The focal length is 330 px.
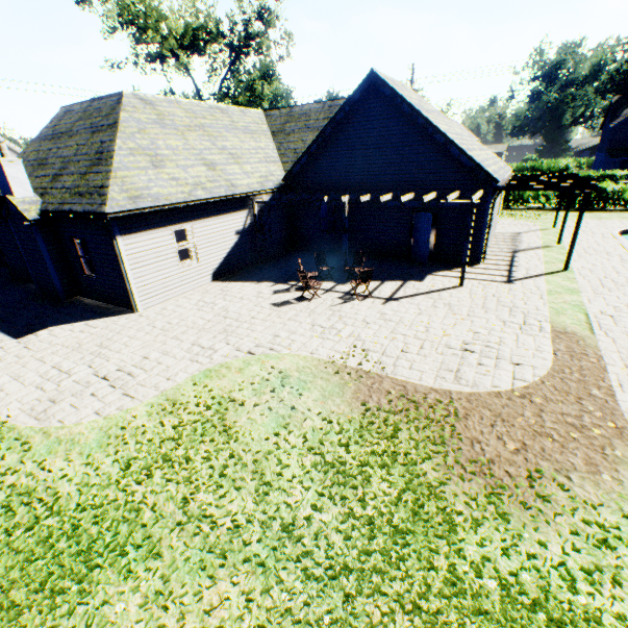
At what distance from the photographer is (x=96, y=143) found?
13346 mm

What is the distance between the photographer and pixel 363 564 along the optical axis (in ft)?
13.4

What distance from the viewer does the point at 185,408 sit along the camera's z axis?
6.89 meters

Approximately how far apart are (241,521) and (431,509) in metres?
2.70

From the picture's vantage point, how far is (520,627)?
11.3ft

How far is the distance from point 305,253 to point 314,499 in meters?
14.9

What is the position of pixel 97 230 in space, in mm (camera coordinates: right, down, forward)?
(-7327, -2808, 11281)

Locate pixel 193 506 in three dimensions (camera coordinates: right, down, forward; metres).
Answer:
(-1.78, 2.84, 4.84)

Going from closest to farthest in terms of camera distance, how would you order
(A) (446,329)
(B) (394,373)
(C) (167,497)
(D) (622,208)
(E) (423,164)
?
(C) (167,497) < (B) (394,373) < (A) (446,329) < (E) (423,164) < (D) (622,208)

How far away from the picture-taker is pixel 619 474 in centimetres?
505

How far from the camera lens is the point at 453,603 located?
362 cm

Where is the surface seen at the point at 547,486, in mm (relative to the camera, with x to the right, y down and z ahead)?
(3460, 2569, 4918)

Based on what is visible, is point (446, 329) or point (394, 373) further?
point (446, 329)

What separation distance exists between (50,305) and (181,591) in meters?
13.1

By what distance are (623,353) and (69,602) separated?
1136 centimetres

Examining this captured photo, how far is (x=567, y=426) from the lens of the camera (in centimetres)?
598

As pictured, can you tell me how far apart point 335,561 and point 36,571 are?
3773 millimetres

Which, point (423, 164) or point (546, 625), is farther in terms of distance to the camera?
point (423, 164)

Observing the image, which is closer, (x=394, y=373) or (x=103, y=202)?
(x=394, y=373)

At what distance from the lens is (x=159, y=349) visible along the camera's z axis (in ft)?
30.6

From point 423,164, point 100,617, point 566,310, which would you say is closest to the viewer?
point 100,617

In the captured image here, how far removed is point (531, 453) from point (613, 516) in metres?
1.18

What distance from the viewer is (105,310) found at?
1222 centimetres
